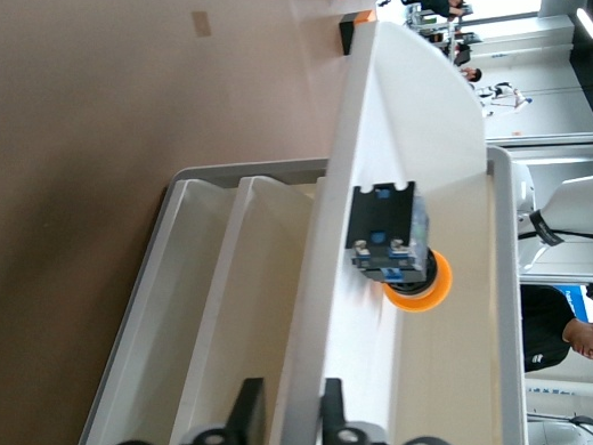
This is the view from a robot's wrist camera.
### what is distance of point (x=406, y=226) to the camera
20.3 cm

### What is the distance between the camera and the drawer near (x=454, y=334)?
28.0 cm

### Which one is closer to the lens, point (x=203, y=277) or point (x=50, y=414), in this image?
point (x=50, y=414)

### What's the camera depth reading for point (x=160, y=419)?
31.8 cm

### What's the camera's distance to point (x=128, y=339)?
33.9 cm

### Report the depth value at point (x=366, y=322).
23.7 cm

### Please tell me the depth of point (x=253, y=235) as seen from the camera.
36.3 cm

